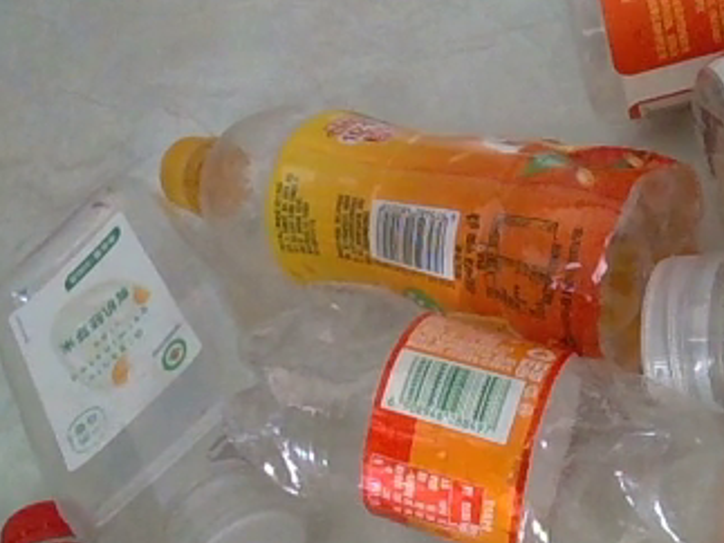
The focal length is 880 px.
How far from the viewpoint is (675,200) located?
23.1cm

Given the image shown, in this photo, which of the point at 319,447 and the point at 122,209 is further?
the point at 122,209

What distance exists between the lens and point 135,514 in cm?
26.3

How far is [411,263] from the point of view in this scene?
0.257 meters

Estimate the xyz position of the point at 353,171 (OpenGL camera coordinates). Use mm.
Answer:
(-2, 30, -273)

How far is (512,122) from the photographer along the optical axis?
1.098 feet

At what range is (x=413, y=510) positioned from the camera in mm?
217

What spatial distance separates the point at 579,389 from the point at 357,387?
5.4 cm

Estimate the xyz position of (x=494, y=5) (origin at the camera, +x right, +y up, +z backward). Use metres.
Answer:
(0.055, 0.110, -0.373)

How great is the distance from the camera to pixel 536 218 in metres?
0.227

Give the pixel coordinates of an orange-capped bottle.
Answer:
(588, 467)

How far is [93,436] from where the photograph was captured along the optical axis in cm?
28.5

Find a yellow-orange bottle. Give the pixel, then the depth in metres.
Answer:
(453, 232), 0.244 metres

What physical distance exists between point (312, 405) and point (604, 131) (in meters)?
0.155

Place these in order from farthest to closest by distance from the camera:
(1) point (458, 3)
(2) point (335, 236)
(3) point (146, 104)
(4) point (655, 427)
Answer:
(3) point (146, 104) > (1) point (458, 3) > (2) point (335, 236) > (4) point (655, 427)

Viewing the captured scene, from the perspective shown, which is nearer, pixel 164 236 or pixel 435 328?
pixel 435 328

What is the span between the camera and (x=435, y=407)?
210 millimetres

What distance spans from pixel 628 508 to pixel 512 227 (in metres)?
0.078

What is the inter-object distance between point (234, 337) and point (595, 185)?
0.122m
